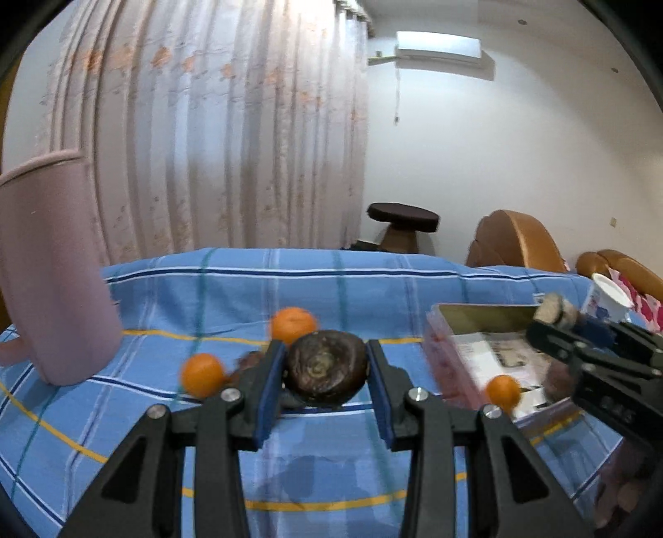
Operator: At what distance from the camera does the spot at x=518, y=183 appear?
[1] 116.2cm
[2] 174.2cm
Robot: [2] 174.2cm
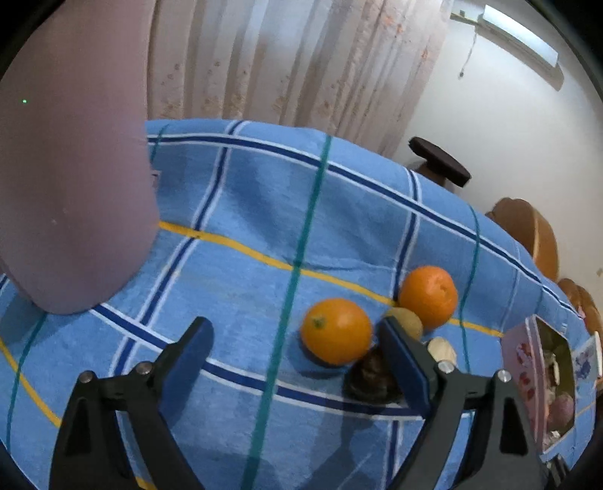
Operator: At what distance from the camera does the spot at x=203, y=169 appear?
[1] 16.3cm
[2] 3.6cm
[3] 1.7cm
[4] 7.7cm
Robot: [1] 16.3cm
